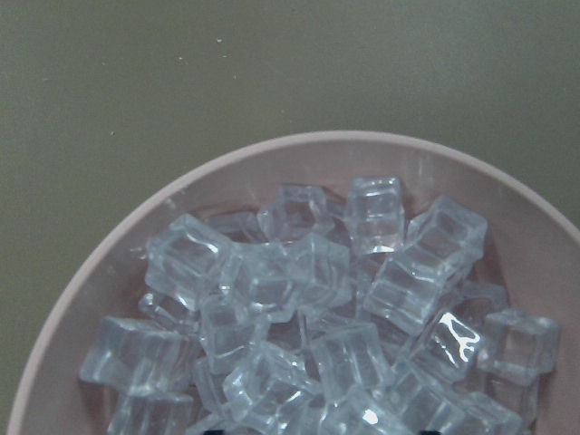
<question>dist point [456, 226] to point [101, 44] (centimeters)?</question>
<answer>21.6</answer>
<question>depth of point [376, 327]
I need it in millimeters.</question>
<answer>160</answer>
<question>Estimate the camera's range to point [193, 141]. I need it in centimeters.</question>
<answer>23.6</answer>
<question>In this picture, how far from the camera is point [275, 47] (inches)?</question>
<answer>9.8</answer>
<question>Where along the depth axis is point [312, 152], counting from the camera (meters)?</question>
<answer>0.146</answer>
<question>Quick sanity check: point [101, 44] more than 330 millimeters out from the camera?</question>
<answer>Nope</answer>
